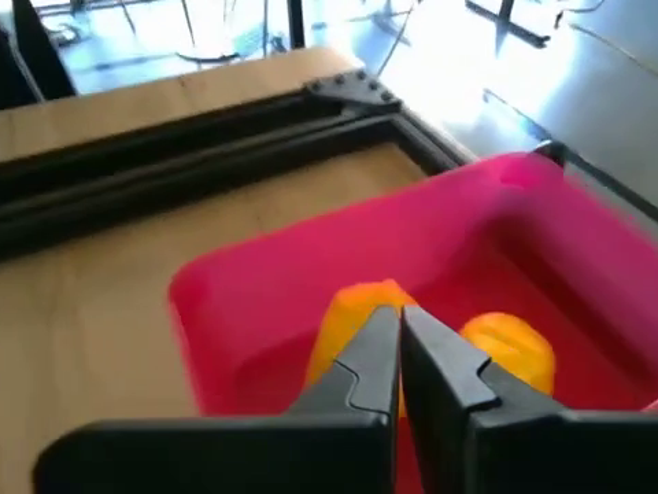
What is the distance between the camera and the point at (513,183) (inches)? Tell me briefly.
It's about 8.9 inches away.
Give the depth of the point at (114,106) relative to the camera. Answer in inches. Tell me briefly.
About 15.2 inches.
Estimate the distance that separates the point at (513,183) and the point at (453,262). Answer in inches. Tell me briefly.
About 2.1 inches.
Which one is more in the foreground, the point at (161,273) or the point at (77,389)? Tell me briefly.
The point at (77,389) is nearer.
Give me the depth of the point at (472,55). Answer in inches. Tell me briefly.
It's 94.9 inches away.
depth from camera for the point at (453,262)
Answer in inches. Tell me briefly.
It's 9.3 inches away.
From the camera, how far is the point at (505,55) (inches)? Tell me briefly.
About 94.5 inches from the camera.
